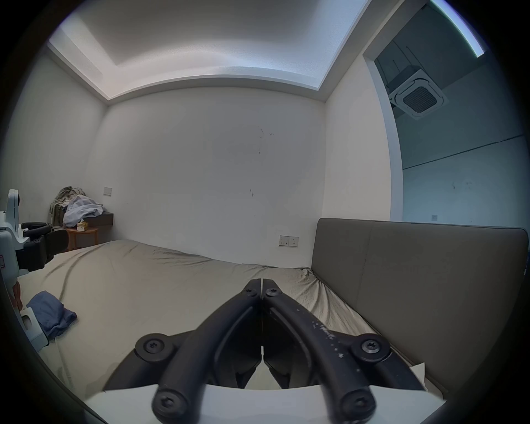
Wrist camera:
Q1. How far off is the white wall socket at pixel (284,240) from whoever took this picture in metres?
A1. It's 1.414 metres away.

